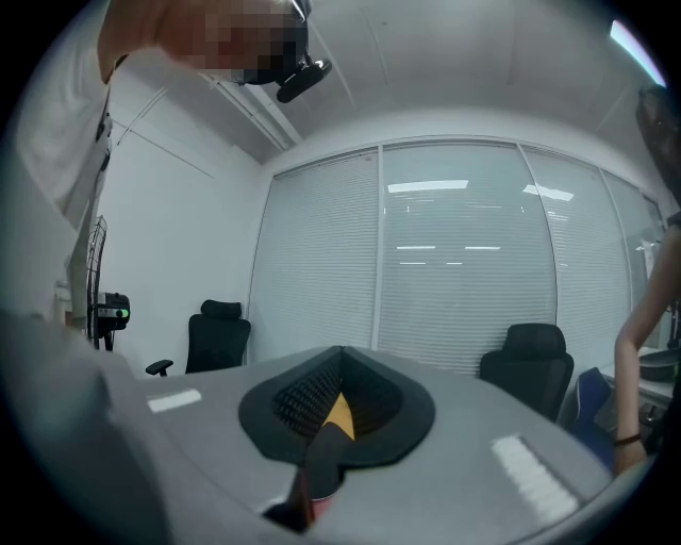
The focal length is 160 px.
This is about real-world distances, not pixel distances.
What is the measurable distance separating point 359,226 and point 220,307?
126.6 cm

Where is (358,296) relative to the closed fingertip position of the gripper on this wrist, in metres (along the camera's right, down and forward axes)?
(0.101, 0.100, 0.848)

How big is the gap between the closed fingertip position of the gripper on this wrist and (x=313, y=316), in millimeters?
987

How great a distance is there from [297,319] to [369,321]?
51.0 cm

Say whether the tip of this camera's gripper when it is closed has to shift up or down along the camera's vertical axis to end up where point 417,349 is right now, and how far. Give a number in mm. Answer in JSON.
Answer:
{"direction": "down", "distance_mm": 379}

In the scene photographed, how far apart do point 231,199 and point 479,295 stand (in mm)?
2066

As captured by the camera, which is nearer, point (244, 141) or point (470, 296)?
point (470, 296)

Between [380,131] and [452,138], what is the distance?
22.80 inches

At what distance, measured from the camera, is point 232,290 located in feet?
4.388

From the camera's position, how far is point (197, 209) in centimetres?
103.1

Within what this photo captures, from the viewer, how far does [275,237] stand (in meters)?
1.283

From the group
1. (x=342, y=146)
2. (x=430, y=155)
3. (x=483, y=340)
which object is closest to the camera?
(x=483, y=340)

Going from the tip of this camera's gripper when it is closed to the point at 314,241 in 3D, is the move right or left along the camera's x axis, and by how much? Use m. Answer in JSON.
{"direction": "left", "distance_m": 0.193}

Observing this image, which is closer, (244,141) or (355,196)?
(355,196)

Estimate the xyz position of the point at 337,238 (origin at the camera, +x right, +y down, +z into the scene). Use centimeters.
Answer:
(-3.1, -21.5, 106.4)

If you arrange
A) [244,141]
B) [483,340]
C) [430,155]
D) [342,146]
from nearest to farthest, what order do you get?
[483,340], [430,155], [342,146], [244,141]

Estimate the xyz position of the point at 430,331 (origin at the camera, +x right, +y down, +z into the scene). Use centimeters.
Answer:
(47.6, 32.8, 77.9)

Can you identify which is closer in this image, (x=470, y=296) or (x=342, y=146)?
(x=470, y=296)

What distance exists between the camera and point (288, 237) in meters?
1.225

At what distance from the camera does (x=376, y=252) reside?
955 millimetres

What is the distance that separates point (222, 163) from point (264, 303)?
55.20 inches

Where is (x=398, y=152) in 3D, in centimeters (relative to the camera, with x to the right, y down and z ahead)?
(41.5, -87.6, 99.9)

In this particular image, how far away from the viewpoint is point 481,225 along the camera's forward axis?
0.745m

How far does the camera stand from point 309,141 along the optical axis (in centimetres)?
135.3

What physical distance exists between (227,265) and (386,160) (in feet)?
5.260

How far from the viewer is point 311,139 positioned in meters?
1.345

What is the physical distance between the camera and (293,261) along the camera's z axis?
1.172 m
